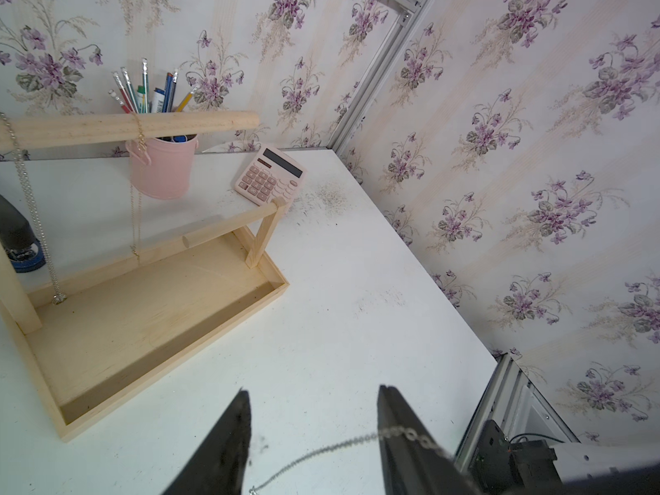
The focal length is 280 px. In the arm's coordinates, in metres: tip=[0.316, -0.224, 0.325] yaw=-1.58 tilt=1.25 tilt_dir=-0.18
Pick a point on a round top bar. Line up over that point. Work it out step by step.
Round top bar: at (100, 128)
Spot straight below the gripper: (184, 478)
Offset right in the picture ≈ -0.144 m
Offset up in the picture ≈ 0.165 m
Picture right, in the arm's axes = (cos(yaw), sin(yaw)) = (cos(-1.58), sin(-1.58)) = (-0.009, -1.000)
Picture up, in the arm's axes = (-sin(yaw), cos(yaw)) = (1.000, -0.009)
Move = offset right · picture right + offset up · picture up = -0.144 · (-0.009, -1.000) + 0.165 · (1.000, -0.009) = (0.166, 0.143) m
Goal = tip + move = (0.316, -0.224) + (0.166, 0.143) = (0.482, -0.081) m
Length of the move = √(0.166² + 0.143²) = 0.219 m
Lined up already (within 0.02 m)? 0.219 ≥ 0.02, so no
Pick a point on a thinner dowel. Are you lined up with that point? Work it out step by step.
Thinner dowel: at (229, 225)
Spot straight below the gripper: (184, 478)
Offset right in the picture ≈ -0.037 m, ignoring height (the point only appears right of the landing spot because of the viewpoint)
Offset up in the picture ≈ 0.211 m
Picture right, in the arm's axes = (cos(yaw), sin(yaw)) = (cos(-1.58), sin(-1.58)) = (-0.009, -1.000)
Picture up, in the arm's axes = (-sin(yaw), cos(yaw)) = (1.000, -0.009)
Move = offset right · picture right + offset up · picture up = -0.037 · (-0.009, -1.000) + 0.211 · (1.000, -0.009) = (0.211, 0.035) m
Goal = tip + move = (0.316, -0.224) + (0.211, 0.035) = (0.527, -0.189) m
Length of the move = √(0.211² + 0.035²) = 0.214 m
Lined up (within 0.02 m)? 0.214 ≥ 0.02, so no
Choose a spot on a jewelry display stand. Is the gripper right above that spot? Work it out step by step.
Jewelry display stand: at (143, 326)
Spot straight below the gripper: (184, 478)
Offset right in the picture ≈ -0.095 m
Offset up in the picture ≈ 0.141 m
Picture right, in the arm's axes = (cos(yaw), sin(yaw)) = (cos(-1.58), sin(-1.58)) = (-0.009, -1.000)
Picture up, in the arm's axes = (-sin(yaw), cos(yaw)) = (1.000, -0.009)
Move = offset right · picture right + offset up · picture up = -0.095 · (-0.009, -1.000) + 0.141 · (1.000, -0.009) = (0.142, 0.094) m
Goal = tip + move = (0.316, -0.224) + (0.142, 0.094) = (0.458, -0.130) m
Length of the move = √(0.142² + 0.094²) = 0.170 m
Lined up (within 0.02 m)? 0.170 ≥ 0.02, so no
